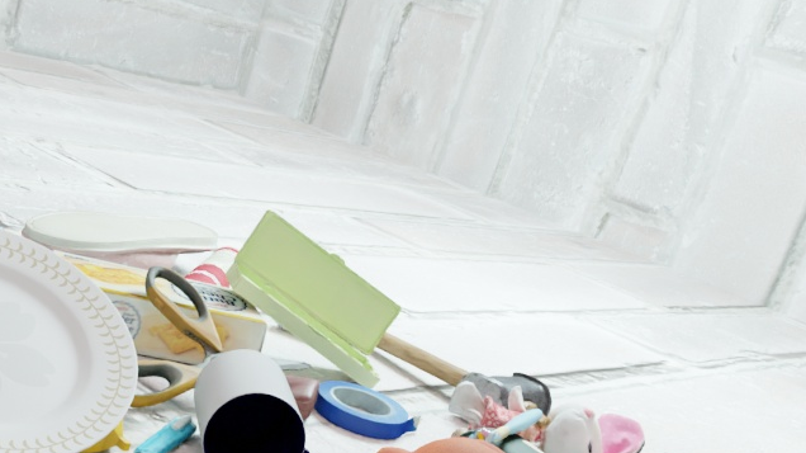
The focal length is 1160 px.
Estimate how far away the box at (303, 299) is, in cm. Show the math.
Opposite edges: (230, 267), (378, 376)
Physical span across the line of sight ≈ 19.0 cm
Apparent span = sqrt((378 - 230)^2 + (376 - 267)^2) = 184 px
Distance from the camera = focal length * physical span / apparent span = 1160 * 19.0 / 184 = 119.8 cm
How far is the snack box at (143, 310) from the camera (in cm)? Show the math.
Opposite edges: (63, 254), (262, 348)
Physical span across the line of sight ≈ 21.6 cm
Apparent span = sqrt((262 - 63)^2 + (348 - 254)^2) = 220 px
Distance from the camera = focal length * physical span / apparent span = 1160 * 21.6 / 220 = 113.9 cm
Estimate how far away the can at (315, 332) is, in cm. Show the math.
Opposite edges: (273, 328), (346, 341)
Physical span across the line of sight ≈ 8.4 cm
Apparent span = sqrt((346 - 273)^2 + (341 - 328)^2) = 74 px
Distance from the camera = focal length * physical span / apparent span = 1160 * 8.4 / 74 = 131.7 cm
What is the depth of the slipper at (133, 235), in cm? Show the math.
Opposite edges: (22, 229), (217, 246)
Physical span across the line of sight ≈ 22.9 cm
Apparent span = sqrt((217 - 22)^2 + (246 - 229)^2) = 196 px
Distance from the camera = focal length * physical span / apparent span = 1160 * 22.9 / 196 = 135.5 cm
